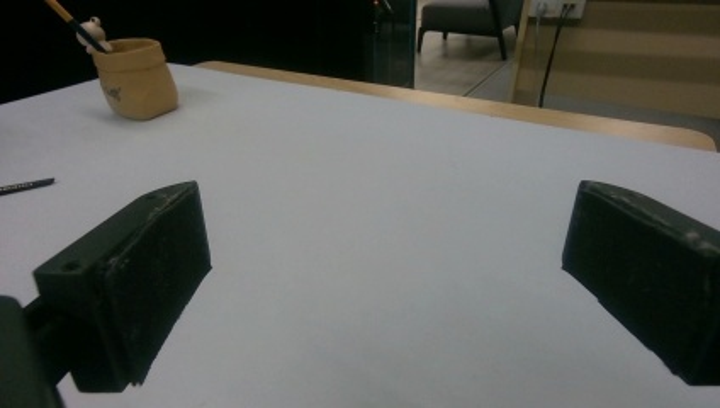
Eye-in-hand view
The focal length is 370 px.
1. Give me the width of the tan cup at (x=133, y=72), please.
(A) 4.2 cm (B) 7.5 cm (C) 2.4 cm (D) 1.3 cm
B
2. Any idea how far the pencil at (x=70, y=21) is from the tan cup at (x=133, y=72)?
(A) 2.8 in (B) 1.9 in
A
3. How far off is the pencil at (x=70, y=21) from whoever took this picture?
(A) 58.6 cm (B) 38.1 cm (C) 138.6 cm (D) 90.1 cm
B
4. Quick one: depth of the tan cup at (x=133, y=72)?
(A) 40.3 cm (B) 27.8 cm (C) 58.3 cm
A
